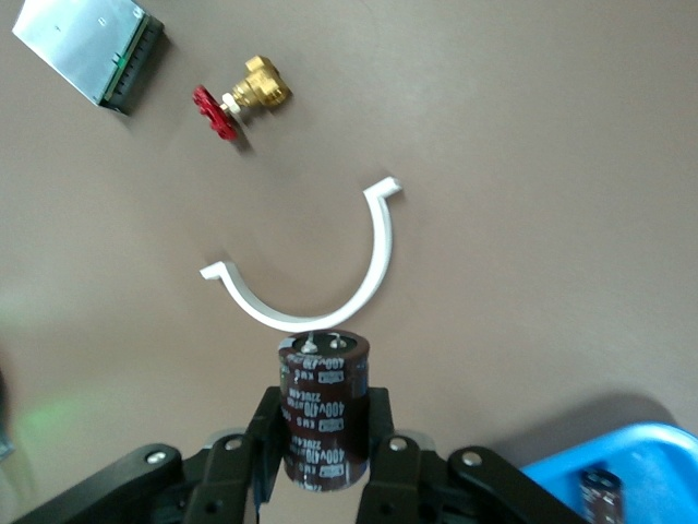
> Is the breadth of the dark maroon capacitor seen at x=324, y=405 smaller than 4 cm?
Yes
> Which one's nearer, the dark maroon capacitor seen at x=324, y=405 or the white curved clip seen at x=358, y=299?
dark maroon capacitor
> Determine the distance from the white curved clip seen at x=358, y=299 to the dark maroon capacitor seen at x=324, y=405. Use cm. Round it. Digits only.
22
